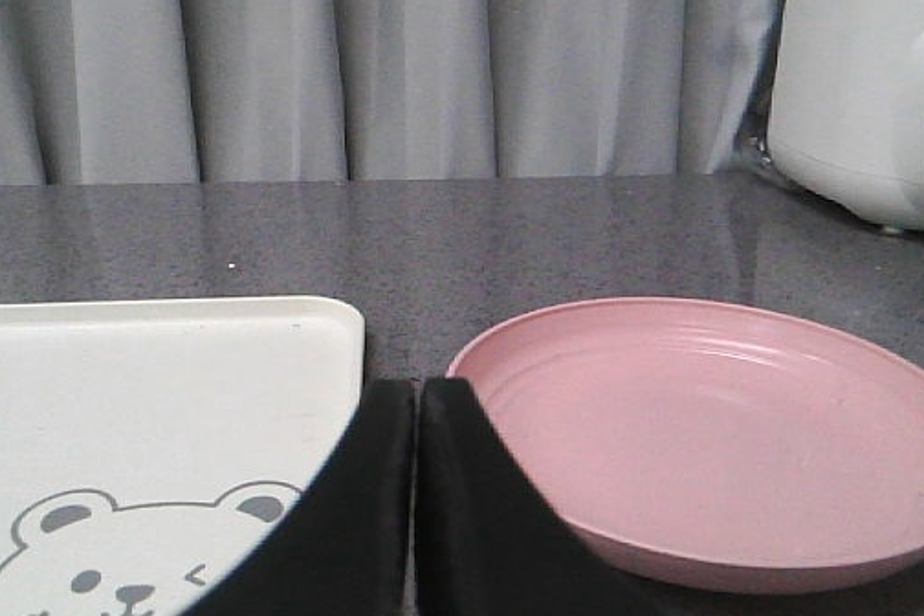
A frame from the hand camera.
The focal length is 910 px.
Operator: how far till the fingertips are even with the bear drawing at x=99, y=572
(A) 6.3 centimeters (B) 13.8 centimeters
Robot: (B) 13.8 centimeters
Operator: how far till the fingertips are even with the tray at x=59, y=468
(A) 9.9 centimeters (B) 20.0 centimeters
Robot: (B) 20.0 centimeters
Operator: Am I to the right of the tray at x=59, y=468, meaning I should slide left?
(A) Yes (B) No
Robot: (A) Yes
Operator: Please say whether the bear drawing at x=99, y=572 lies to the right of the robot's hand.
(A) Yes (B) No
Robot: (B) No
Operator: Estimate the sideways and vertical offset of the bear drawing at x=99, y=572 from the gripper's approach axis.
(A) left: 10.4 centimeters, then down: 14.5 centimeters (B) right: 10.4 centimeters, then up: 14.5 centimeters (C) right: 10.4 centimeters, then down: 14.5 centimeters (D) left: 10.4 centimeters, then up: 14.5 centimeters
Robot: (A) left: 10.4 centimeters, then down: 14.5 centimeters
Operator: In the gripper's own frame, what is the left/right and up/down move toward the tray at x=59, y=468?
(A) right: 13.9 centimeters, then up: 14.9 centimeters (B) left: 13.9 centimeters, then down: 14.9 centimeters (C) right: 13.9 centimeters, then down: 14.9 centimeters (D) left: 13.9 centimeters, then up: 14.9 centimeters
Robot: (B) left: 13.9 centimeters, then down: 14.9 centimeters
